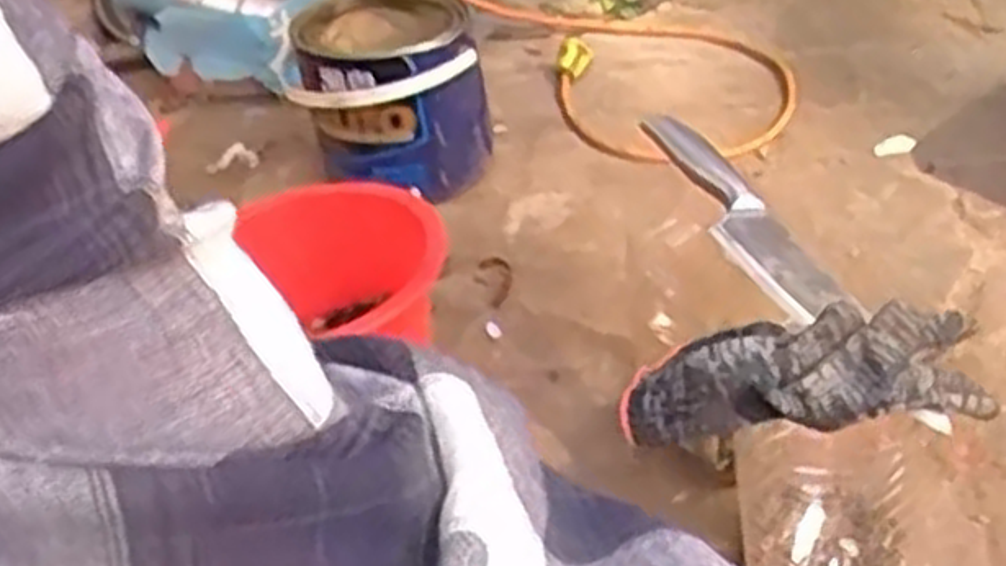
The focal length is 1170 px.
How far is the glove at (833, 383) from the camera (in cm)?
58.3
